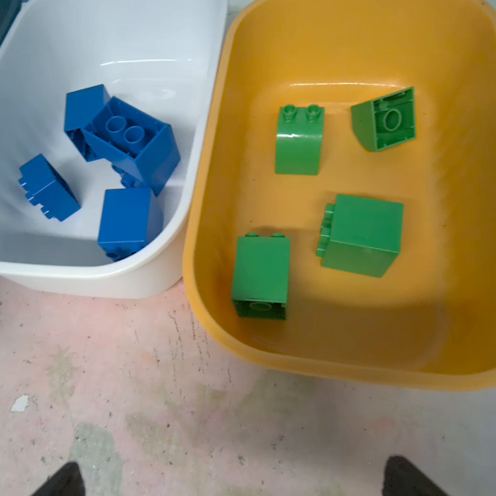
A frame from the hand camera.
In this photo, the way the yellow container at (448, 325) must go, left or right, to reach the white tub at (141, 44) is left.
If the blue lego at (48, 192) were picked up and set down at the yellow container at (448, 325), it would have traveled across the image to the right.
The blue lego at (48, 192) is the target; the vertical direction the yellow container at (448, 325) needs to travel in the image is up.
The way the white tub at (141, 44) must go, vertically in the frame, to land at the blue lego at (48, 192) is down.
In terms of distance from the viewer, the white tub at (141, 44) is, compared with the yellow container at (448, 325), farther.
